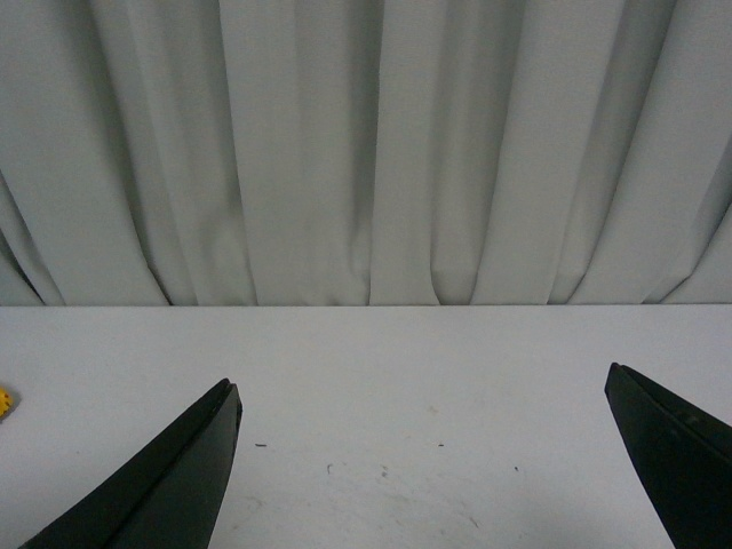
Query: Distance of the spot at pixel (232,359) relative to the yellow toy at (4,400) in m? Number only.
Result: 0.216
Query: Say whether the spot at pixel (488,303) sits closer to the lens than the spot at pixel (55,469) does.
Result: No.
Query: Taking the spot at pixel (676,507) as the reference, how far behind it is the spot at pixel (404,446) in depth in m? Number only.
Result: 0.322
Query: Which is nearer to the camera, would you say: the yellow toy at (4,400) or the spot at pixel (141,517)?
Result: spot at pixel (141,517)
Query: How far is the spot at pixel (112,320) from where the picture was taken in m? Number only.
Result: 0.569
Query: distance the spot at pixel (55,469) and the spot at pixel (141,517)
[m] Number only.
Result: 0.418
